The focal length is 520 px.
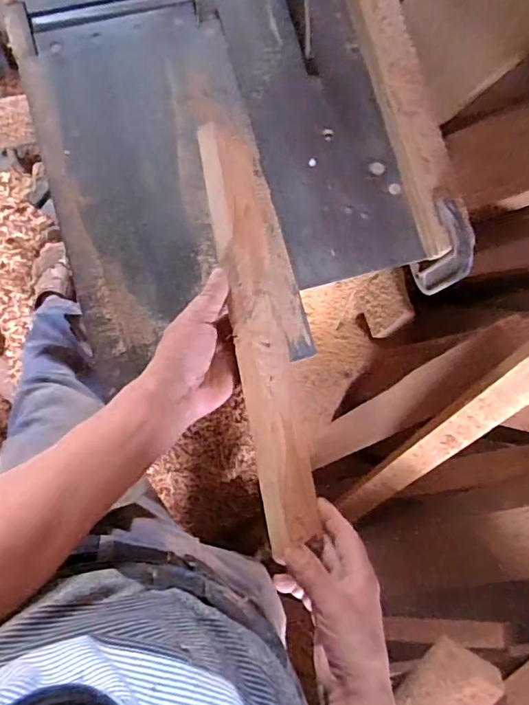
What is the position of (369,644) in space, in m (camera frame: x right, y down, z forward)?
(0.086, 0.239, 0.428)

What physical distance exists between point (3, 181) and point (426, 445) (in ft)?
3.36

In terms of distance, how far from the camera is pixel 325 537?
522 mm

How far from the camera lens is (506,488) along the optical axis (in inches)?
35.63

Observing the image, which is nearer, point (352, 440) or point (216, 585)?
point (216, 585)

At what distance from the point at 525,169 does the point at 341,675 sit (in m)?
0.76

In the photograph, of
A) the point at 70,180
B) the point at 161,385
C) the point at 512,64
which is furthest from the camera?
the point at 512,64

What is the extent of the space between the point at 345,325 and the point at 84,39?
620 millimetres

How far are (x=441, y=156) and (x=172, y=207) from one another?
13.31 inches

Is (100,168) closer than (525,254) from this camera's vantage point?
Yes

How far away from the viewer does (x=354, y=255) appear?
676 mm

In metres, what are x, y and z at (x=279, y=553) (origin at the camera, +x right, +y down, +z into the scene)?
(0.013, 0.175, 0.457)

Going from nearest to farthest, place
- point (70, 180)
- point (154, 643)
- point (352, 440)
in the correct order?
point (154, 643) → point (70, 180) → point (352, 440)

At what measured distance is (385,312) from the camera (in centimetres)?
92.7

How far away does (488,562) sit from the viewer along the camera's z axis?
936mm

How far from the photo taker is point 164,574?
414 millimetres

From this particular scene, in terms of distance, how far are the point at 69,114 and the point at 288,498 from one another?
53.1cm

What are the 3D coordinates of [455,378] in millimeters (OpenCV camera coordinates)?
(290, 39, 796)

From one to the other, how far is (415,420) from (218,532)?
1.814 ft

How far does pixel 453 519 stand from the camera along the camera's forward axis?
1.00 metres

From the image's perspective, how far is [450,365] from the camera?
799mm

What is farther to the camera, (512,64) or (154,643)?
(512,64)

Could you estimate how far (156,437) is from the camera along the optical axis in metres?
0.42
